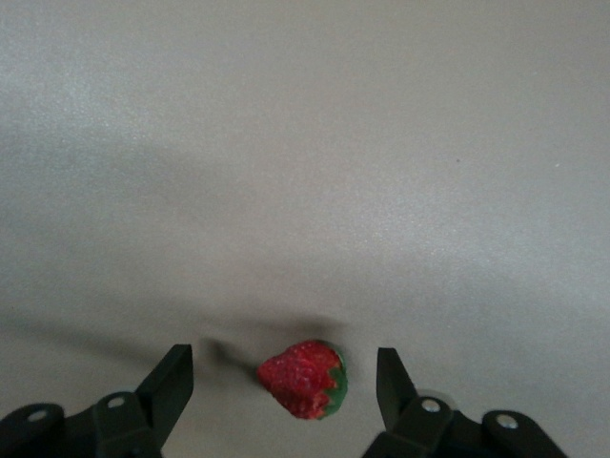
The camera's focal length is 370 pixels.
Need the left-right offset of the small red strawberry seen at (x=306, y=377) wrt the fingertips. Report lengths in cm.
Right 1.0 centimetres.
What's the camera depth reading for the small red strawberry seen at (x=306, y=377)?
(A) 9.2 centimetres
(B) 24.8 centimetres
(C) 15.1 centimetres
C
